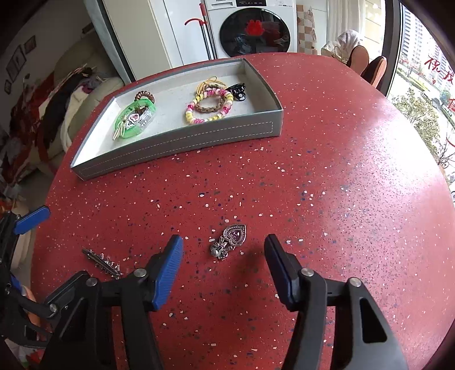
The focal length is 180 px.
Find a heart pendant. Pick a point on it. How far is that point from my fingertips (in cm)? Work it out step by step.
Where the fingertips would meet: pixel (224, 242), depth: about 12.9 cm
Heart pendant: pixel (230, 240), depth: about 13.2 cm
Ahead = object depth - fingertip depth = 13.2 - 12.9 = 0.3 cm
Right of the fingertips: about 0.5 cm
Down from the fingertips: about 0.0 cm
Distance = sqrt(ahead^2 + right^2 + down^2) = sqrt(0.3^2 + 0.5^2 + 0.0^2) = 0.6 cm
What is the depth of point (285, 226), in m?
0.14
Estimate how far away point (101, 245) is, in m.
0.15
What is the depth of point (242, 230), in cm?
13.5
